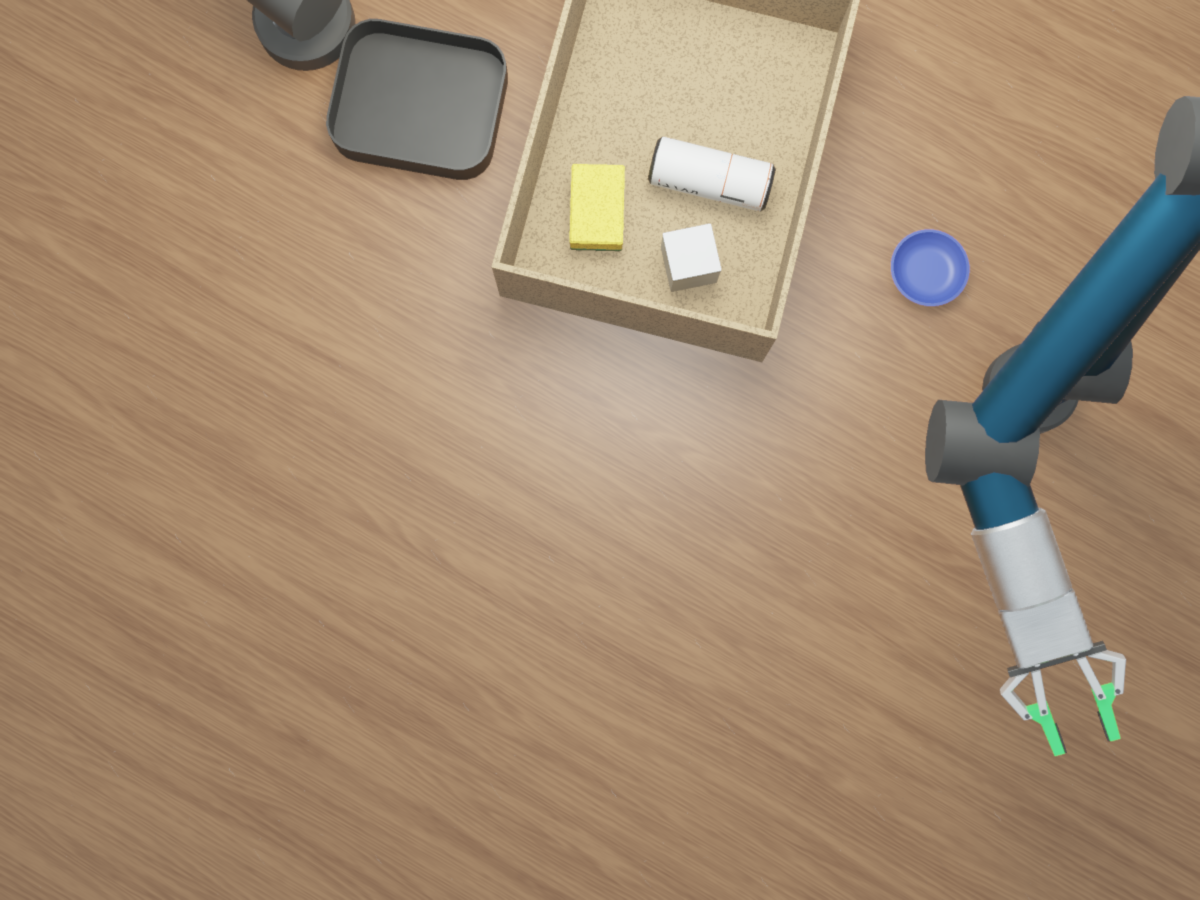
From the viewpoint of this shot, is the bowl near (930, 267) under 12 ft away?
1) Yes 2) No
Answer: 1)
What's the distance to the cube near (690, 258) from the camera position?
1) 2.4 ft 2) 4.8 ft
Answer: 2)
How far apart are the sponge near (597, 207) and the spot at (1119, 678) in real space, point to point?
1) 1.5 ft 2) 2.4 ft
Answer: 2)
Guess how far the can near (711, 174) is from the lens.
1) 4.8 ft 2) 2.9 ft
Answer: 1)
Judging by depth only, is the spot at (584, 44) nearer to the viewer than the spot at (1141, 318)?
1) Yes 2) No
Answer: 2)
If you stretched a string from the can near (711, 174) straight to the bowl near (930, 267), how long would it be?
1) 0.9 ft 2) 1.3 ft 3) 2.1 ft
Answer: 1)
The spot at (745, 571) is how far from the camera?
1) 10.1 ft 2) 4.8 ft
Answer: 2)
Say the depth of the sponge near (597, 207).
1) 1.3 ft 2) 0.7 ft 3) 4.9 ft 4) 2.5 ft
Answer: 3)
